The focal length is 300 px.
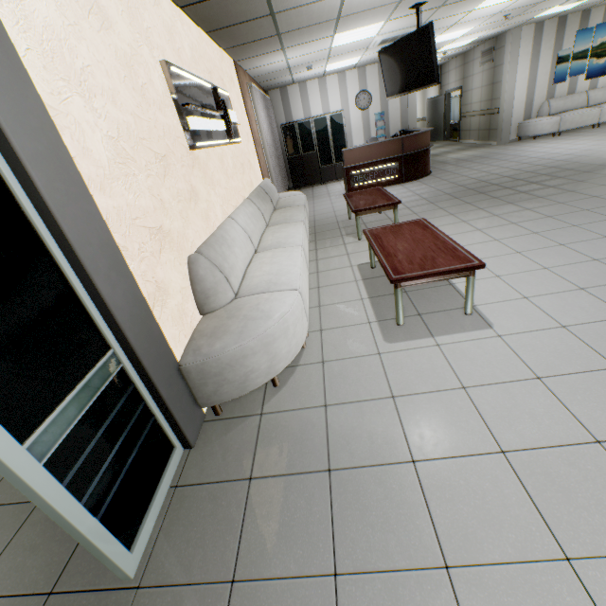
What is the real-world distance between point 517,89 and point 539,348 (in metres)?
12.2

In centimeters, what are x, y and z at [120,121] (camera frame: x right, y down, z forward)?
(-122, -122, 203)

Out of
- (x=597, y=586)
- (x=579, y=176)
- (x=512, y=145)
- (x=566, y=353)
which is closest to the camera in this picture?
(x=597, y=586)

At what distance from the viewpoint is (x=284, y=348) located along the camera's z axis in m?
2.42

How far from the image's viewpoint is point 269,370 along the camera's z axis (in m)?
2.36

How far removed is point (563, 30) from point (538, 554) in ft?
47.7

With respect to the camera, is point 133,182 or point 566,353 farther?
point 566,353

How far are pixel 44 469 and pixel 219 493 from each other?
96 centimetres

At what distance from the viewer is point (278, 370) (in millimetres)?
2436

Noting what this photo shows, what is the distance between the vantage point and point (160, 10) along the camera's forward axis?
2.96 meters

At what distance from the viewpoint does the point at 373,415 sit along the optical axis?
2.12 metres

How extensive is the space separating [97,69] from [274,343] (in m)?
2.10

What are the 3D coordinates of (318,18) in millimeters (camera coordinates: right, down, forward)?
(245, -4468, 4758)

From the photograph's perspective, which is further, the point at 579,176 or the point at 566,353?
the point at 579,176

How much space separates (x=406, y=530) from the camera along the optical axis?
59.1 inches

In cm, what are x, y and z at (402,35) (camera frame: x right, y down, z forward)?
(225, -602, 682)

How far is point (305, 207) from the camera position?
5.89 meters

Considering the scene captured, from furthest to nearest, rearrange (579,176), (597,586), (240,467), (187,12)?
(579,176)
(187,12)
(240,467)
(597,586)

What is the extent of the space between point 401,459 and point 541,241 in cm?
362

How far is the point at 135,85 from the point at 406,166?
768cm

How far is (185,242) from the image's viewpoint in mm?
2652

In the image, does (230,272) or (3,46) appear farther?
(230,272)

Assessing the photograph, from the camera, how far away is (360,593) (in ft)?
4.39
